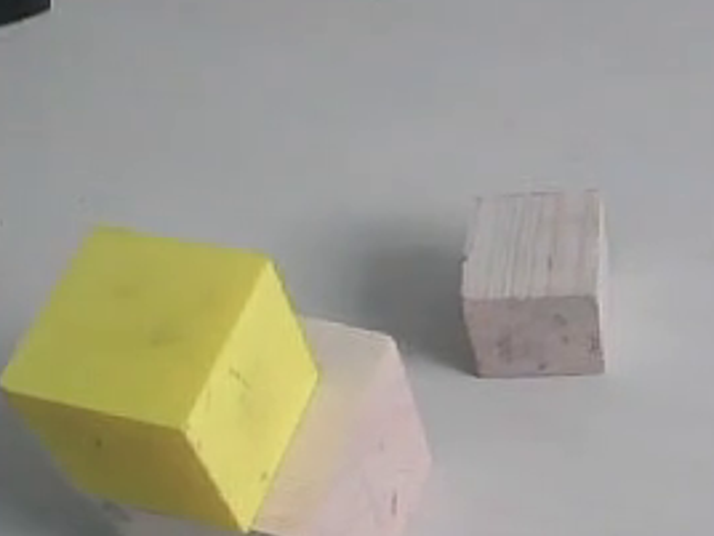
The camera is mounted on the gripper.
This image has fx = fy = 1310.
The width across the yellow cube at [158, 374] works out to 8.2 centimetres.
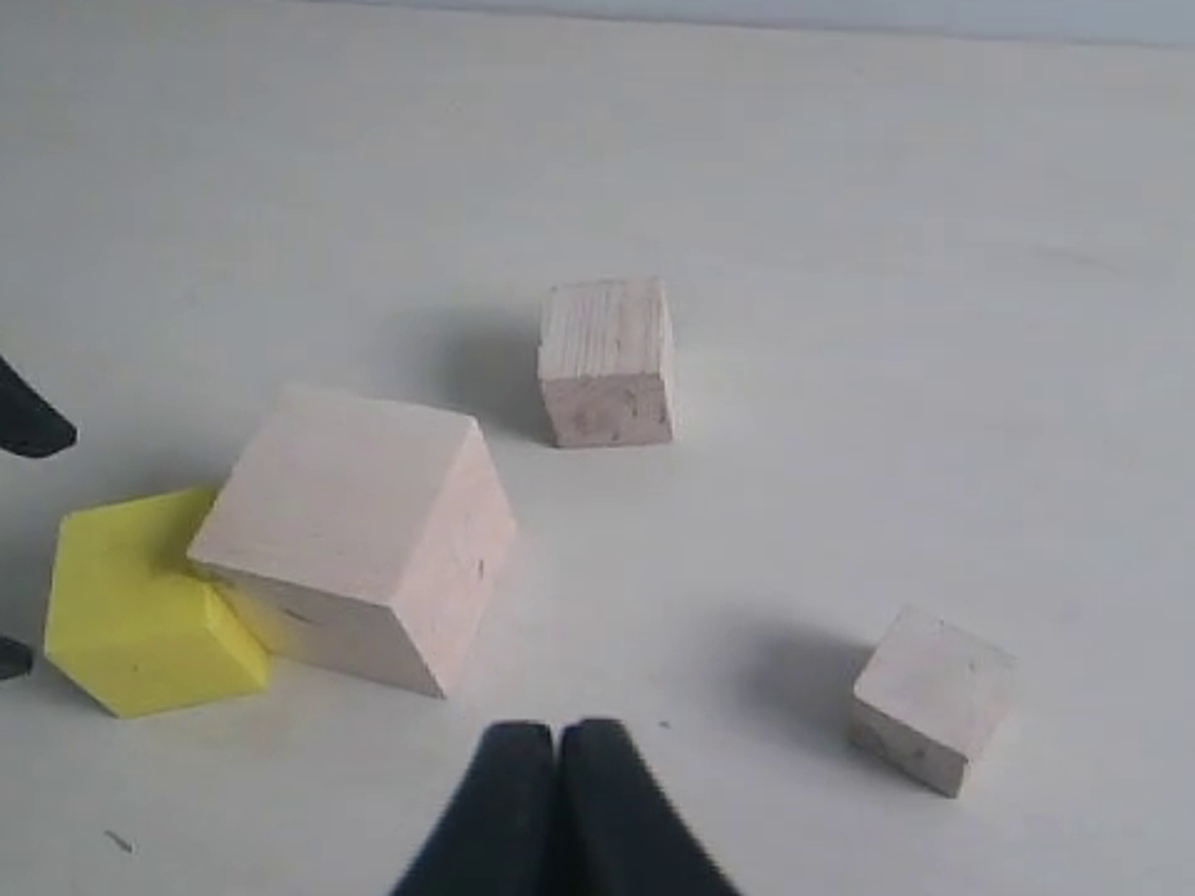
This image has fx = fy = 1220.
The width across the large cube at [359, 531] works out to 10.6 centimetres.
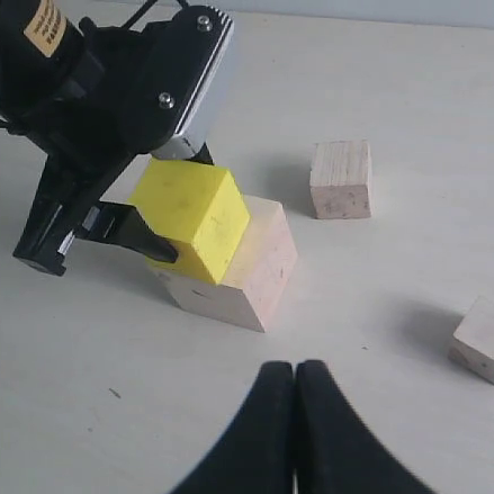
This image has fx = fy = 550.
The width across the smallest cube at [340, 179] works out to 5.0 centimetres.
